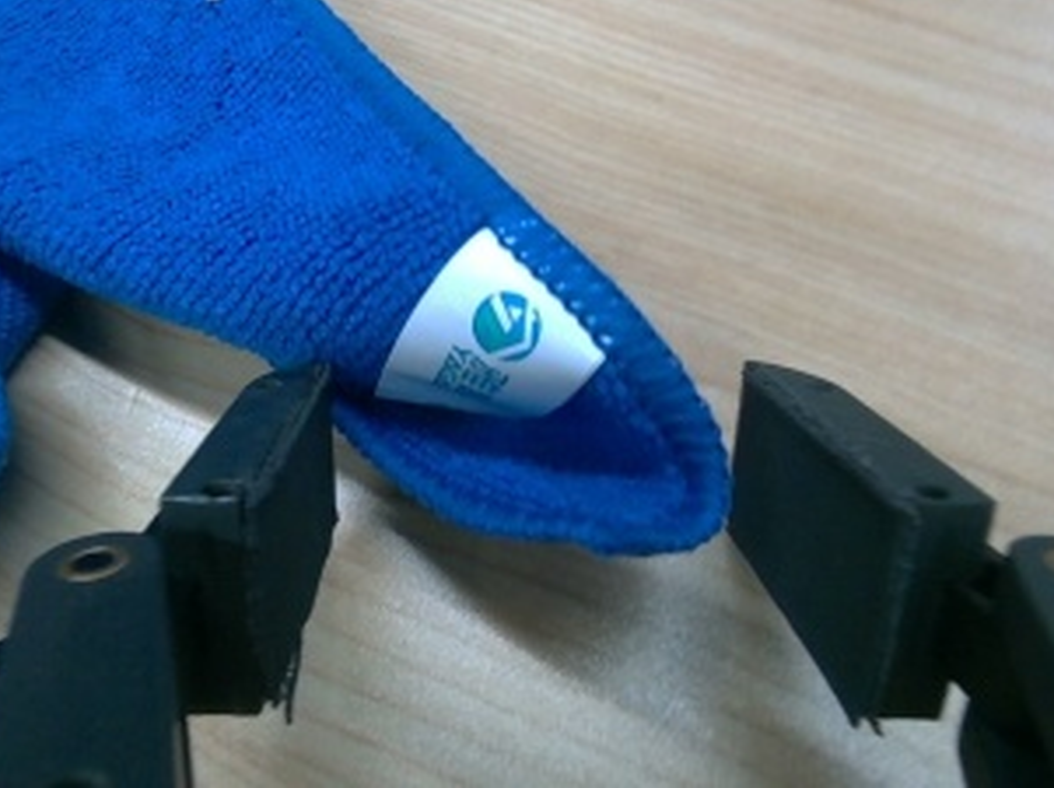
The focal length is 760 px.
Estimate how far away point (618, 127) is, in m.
0.15
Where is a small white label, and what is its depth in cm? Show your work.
Location: (498, 355)
Edge pixels: (421, 299), (538, 415)
Apparent size = √((538 - 421)² + (415 - 299)²) = 165 px
Physical size ≈ 1.9 cm
Depth = focal length × physical size / apparent size = 760 × 1.9 / 165 = 8.8 cm
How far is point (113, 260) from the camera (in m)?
0.10
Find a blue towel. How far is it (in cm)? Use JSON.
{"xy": [117, 106], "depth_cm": 12.5}
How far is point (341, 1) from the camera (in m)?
0.17
